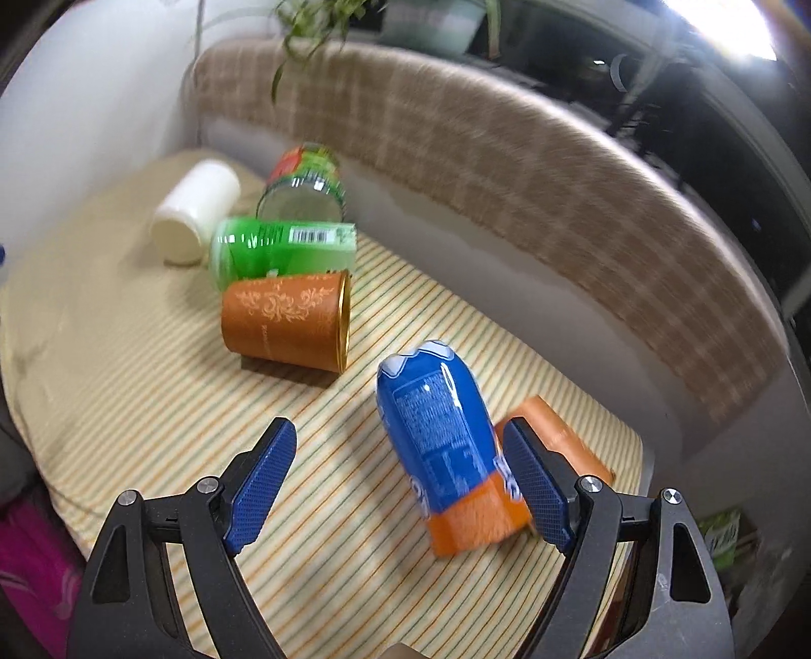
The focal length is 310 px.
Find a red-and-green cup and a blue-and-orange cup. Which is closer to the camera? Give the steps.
Red-and-green cup: at (303, 180), depth: about 22.9 cm
Blue-and-orange cup: at (446, 450), depth: about 15.5 cm
Depths: 15.5 < 22.9
Closer: blue-and-orange cup
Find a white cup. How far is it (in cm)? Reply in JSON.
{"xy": [195, 217], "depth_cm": 21.4}
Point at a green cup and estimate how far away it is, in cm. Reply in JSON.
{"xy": [282, 253], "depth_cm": 21.6}
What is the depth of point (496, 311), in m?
0.331
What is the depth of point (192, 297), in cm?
23.5
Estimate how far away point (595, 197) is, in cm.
19.5
